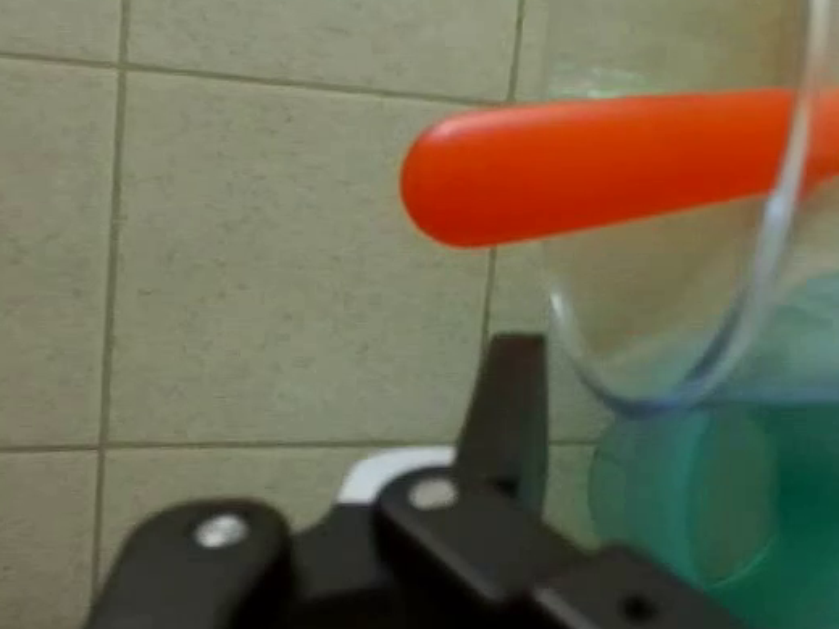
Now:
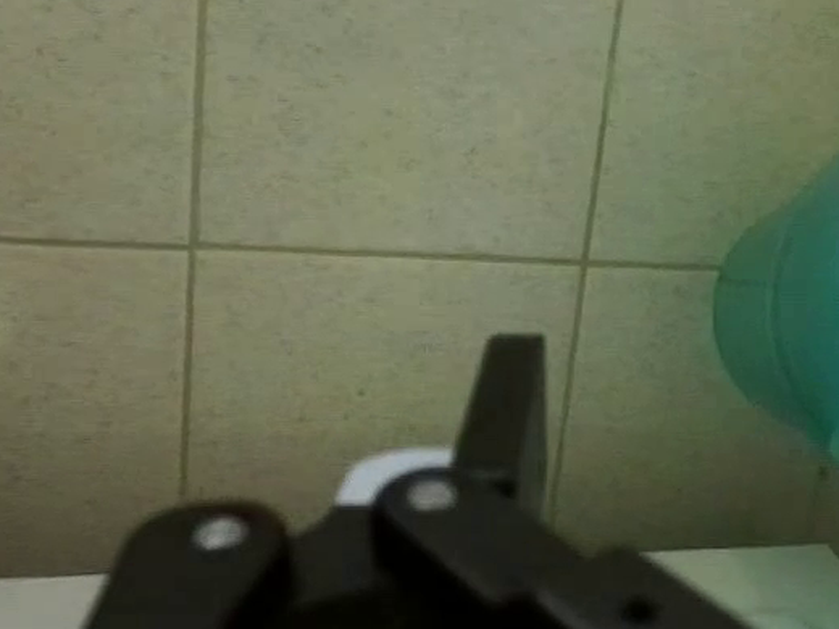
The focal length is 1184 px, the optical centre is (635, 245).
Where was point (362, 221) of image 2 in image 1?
[262, 416]
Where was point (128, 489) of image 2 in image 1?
out of view
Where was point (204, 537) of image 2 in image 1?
on the gripper
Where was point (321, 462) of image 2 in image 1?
out of view
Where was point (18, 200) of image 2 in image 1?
out of view
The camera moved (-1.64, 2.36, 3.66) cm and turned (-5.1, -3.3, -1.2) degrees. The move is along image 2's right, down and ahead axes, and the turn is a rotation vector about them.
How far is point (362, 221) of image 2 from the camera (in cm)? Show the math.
In image 1: (262, 416)
Lens distortion: small
Without the rotation = (262, 416) rotated by (5.1, 3.3, 1.2) degrees = (336, 301)
Disparity in y = 301 − 221 = 80 px
Pixels from centre = 301 − 245 = 56 px
Depth = (focal length × move down − pixels from centre × move ahead) ÷ disparity = (1184 × 2.36 − 56 × 3.66) ÷ 80 = (2794.24 − 204.96) ÷ 80 = 2589.28 ÷ 80 = 32.4 cm
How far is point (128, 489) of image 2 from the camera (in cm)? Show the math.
In image 1: out of view, so can't triangulate
Estimated depth ≈ 33.0 cm
